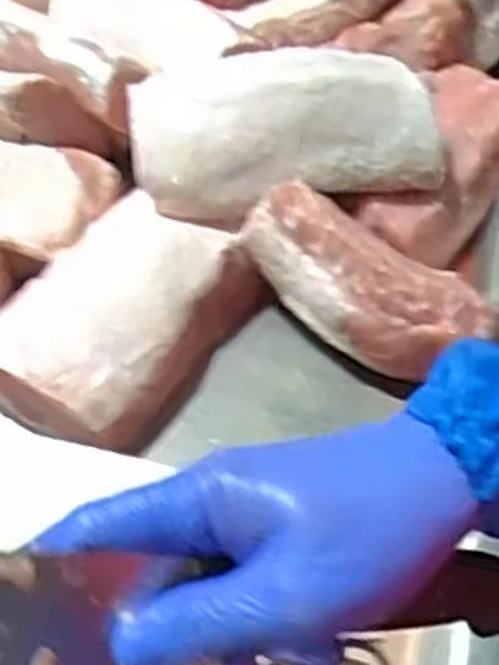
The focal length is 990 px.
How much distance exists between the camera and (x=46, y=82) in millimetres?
707

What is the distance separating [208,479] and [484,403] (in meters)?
0.090

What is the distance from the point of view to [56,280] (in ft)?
2.192

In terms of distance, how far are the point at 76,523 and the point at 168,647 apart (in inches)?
1.90

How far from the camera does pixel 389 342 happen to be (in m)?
0.632

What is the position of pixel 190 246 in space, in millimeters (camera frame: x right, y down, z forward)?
(-38, -56, 657)

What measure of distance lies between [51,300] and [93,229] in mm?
76

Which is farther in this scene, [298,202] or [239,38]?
[239,38]

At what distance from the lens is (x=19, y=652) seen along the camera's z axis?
0.304 m

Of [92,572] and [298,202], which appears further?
[298,202]

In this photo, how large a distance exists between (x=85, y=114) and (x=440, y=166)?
0.837ft

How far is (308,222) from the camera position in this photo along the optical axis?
638mm

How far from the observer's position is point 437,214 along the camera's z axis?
2.309 ft

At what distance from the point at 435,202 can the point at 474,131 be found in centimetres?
8.2

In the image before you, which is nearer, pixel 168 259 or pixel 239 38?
pixel 168 259

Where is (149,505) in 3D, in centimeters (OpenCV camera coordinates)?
(-3.1, 5.4, 31.1)

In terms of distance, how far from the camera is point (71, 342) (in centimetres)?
61.6

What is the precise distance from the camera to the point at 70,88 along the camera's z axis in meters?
0.712

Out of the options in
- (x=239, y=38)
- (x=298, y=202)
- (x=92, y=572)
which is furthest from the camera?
(x=239, y=38)

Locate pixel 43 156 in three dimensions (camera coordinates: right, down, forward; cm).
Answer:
(-14.4, -12.3, 70.9)

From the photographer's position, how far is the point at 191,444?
0.637m

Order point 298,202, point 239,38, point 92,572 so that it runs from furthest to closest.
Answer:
point 239,38 > point 298,202 > point 92,572
